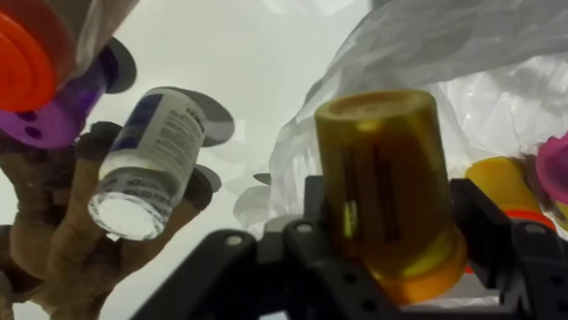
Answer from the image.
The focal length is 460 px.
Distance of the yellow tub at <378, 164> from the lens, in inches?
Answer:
About 5.1 inches from the camera.
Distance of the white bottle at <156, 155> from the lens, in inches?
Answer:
About 9.9 inches from the camera.
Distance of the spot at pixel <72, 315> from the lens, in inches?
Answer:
About 12.5 inches from the camera.
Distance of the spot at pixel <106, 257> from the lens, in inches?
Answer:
About 12.5 inches from the camera.
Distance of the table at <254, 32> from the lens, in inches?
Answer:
About 10.0 inches from the camera.
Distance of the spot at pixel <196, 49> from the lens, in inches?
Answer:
About 10.5 inches from the camera.
